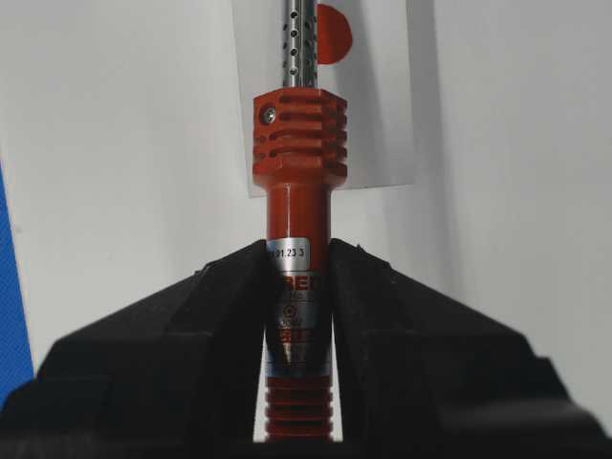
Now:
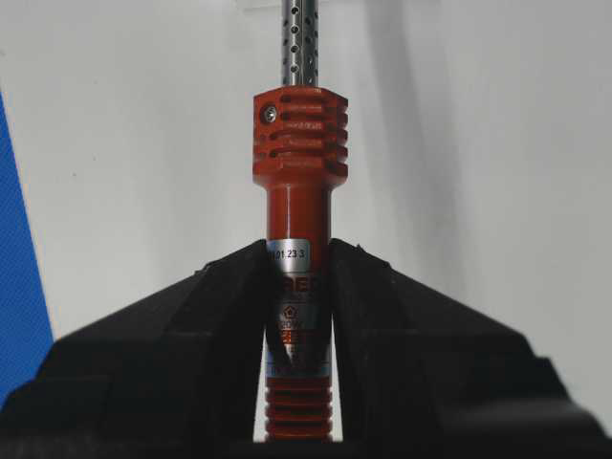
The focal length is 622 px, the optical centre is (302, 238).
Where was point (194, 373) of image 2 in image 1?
on the gripper
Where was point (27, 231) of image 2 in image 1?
hidden
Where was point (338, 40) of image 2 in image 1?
[356, 225]
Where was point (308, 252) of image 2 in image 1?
moved
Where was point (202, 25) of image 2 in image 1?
[224, 206]
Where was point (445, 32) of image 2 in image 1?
[460, 221]
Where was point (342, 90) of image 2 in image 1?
hidden
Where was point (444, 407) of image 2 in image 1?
on the gripper
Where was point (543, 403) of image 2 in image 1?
on the gripper
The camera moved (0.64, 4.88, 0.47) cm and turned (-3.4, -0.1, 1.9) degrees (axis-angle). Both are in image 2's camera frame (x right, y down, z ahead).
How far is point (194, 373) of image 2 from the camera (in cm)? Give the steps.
In image 1: it moves with the camera, so can't triangulate
Depth ≈ 7.4 cm
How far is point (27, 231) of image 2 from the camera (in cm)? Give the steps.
In image 1: hidden, so can't triangulate
Depth ≈ 22.5 cm
